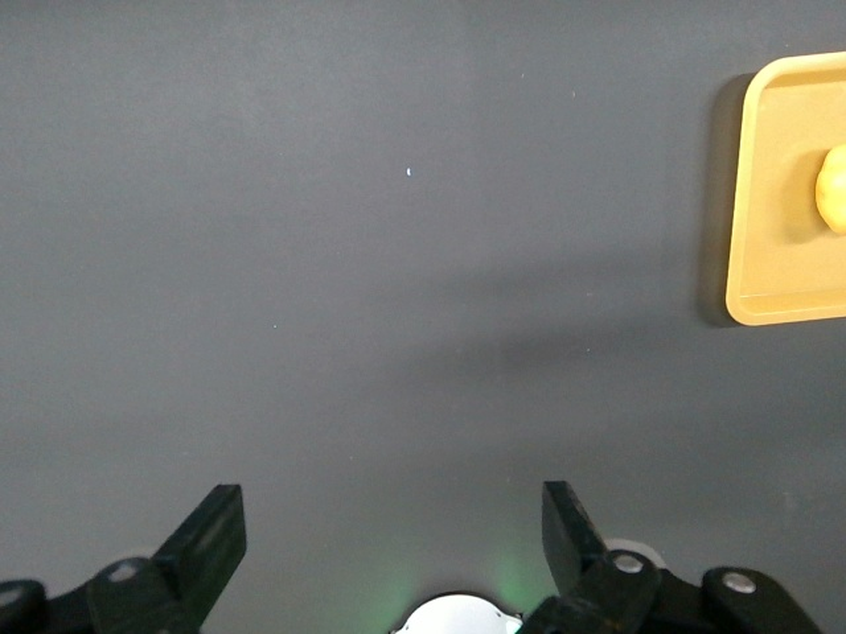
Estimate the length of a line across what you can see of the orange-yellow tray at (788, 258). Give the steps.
Actual size ≈ 26.7 cm
Edge pixels: (786, 58), (786, 321)
Size in pixels = 321 - 58 = 263 px
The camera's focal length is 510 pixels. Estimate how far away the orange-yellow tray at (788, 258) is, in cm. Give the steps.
Distance = focal length · actual size / size in pixels = 510 · 26.7 / 263 = 51.8 cm
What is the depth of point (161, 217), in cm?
52.3
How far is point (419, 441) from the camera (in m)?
0.613
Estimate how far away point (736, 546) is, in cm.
67.7
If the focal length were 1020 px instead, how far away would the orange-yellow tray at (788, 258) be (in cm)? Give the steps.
Distance = focal length · actual size / size in pixels = 1020 · 26.7 / 263 = 103.6 cm
